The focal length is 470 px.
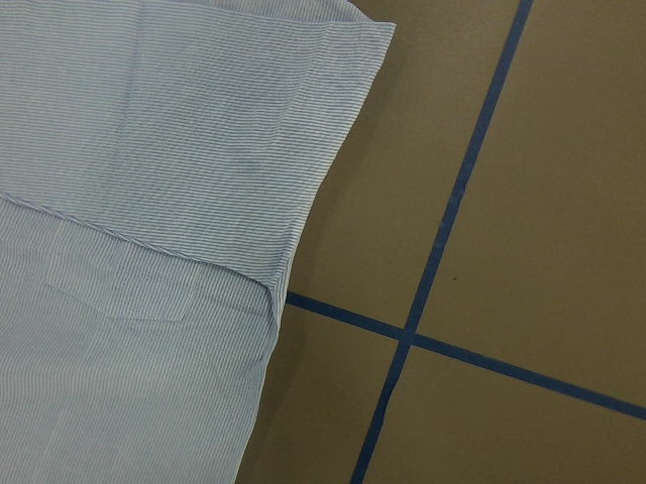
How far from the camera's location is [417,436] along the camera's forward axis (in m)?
0.380

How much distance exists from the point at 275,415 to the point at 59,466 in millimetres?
176

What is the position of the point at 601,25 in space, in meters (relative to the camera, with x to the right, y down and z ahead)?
(0.224, -0.174, 0.376)

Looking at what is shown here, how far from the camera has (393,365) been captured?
378mm

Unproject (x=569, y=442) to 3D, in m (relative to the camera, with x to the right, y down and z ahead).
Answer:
(0.203, 0.167, 0.384)

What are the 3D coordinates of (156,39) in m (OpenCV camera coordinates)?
(-0.130, -0.157, 0.363)

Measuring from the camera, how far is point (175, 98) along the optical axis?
364 millimetres

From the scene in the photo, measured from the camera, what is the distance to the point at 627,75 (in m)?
0.377

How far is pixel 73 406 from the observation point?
371 mm

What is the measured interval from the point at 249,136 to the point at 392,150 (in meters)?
0.113

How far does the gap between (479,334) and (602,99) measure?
0.705 feet

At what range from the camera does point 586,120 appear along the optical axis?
1.237ft

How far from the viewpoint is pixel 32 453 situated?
37.0 centimetres

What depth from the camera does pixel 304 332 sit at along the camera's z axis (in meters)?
0.375

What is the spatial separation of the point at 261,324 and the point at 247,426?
0.083 m

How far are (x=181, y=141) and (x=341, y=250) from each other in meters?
0.152

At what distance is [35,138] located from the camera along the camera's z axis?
0.361 meters

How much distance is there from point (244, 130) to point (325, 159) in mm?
68
